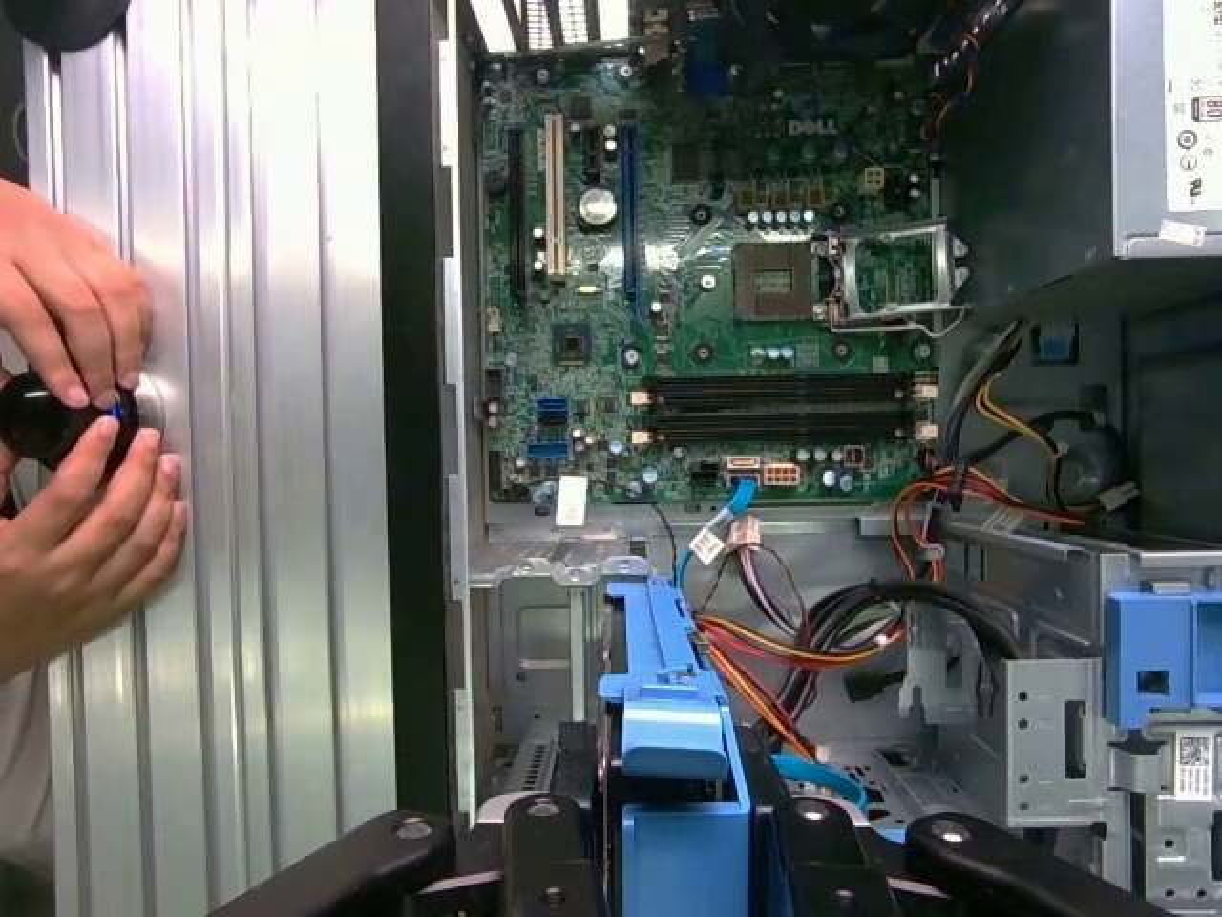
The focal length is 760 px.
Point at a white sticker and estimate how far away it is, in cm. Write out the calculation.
Position in the image: (1194, 784)
Endpoints: (1193, 730), (1193, 799)
Apparent size = 799 - 730 = 69 px
Real size ~ 2.5 cm
Distance from the camera = focal length * real size / apparent size = 760 * 2.5 / 69 = 27.5 cm
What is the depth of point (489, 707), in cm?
41.7
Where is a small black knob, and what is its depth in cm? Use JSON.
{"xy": [41, 428], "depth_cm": 39.1}
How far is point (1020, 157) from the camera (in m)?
0.327
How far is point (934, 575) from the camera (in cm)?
38.4
